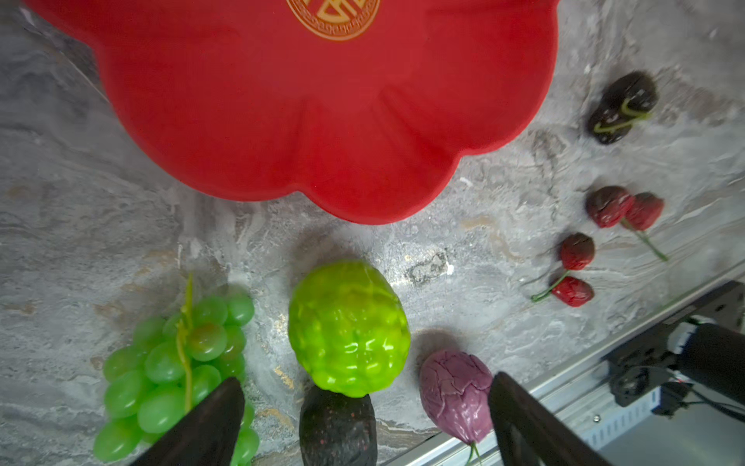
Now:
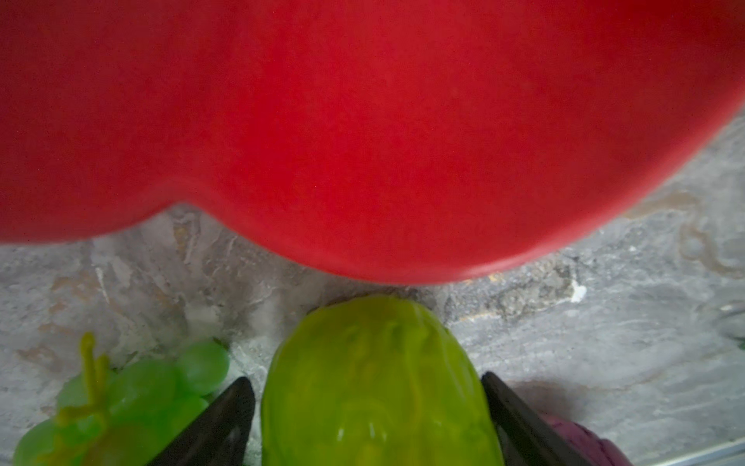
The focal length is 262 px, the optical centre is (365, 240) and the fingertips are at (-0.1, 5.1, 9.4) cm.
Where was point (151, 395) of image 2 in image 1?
[217, 315]
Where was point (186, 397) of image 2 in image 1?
[231, 325]
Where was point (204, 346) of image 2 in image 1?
[241, 296]
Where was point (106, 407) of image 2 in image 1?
[196, 314]
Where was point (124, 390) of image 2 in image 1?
[203, 309]
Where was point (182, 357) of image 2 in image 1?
[230, 300]
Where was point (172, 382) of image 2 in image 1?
[226, 311]
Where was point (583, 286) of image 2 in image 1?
[451, 265]
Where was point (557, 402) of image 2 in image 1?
[451, 344]
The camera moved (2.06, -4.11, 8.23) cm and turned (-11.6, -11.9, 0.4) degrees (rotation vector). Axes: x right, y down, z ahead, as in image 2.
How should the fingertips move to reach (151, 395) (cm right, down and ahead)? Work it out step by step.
Same point in image 1: (217, 315)
Lens distortion: small
With the camera's turn undone = (217, 315) rotated by (11.6, 11.9, -0.4) degrees = (286, 257)
Shift in y = 257 − 395 = -138 px
Pixels from centre = 257 − 240 = 17 px
Depth = (focal length × move down − pixels from centre × move ahead) ÷ shift = (262 × (-4.11) − 17 × 8.23) ÷ (-138) = (-1076.82 − 139.91) ÷ (-138) = -1216.73 ÷ (-138) = 8.8 cm
Right of the camera ≈ -7.2 cm
Down from the camera ≈ 4.9 cm
Offset = (right, down, depth) − fingertips = (-7.2, 4.9, 8.8) − (-0.1, 5.1, 9.4) = (-7.1, -0.2, -0.6) cm
If I closed now, would that point be between the fingertips? no
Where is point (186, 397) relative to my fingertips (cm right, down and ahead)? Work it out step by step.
Same point in image 1: (231, 325)
Lens distortion: small
With the camera's turn undone = (231, 325) rotated by (11.6, 11.9, -0.4) degrees = (298, 266)
Shift in y = 266 − 397 = -131 px
Pixels from centre = 266 − 240 = 26 px
Depth = (focal length × move down − pixels from centre × move ahead) ÷ shift = (262 × (-4.11) − 26 × 8.23) ÷ (-131) = (-1076.82 − 213.98) ÷ (-131) = -1290.8 ÷ (-131) = 9.9 cm
Right of the camera ≈ -6.7 cm
Down from the camera ≈ 5.5 cm
Offset = (right, down, depth) − fingertips = (-6.7, 5.5, 9.9) − (-0.1, 5.1, 9.4) = (-6.6, 0.4, 0.5) cm
If I closed now, would that point be between the fingertips? no
